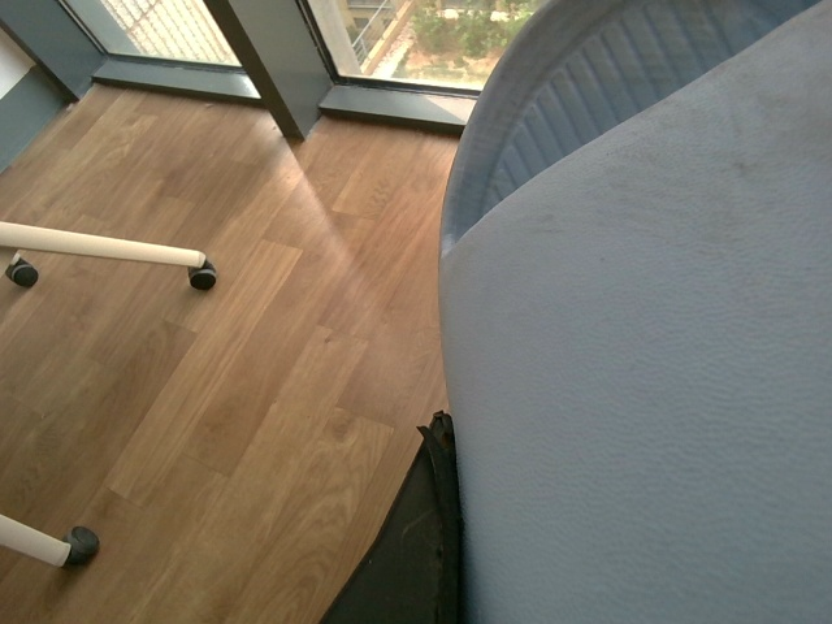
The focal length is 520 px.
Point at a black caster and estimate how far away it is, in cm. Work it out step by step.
Location: (82, 540)
Endpoints: (81, 527), (81, 564)
Span in pixels = 564 − 527 = 37 px
Physical span ≈ 5.4 cm
Distance from the camera = focal length × physical span ÷ span in pixels = 520 × 5.4 ÷ 37 = 75.9 cm
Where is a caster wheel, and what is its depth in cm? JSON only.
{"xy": [203, 278], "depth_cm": 97.8}
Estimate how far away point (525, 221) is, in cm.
8.2
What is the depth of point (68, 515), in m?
0.809
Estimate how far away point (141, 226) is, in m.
1.125
